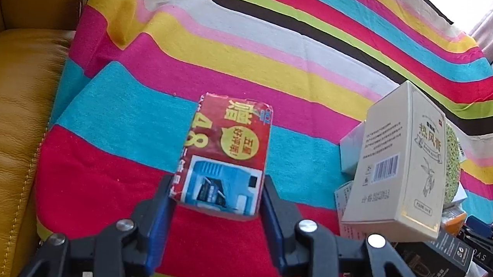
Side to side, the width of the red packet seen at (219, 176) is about 0.036 m.
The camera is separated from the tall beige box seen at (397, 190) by 0.091 m.
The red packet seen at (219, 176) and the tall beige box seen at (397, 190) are 0.092 m apart.
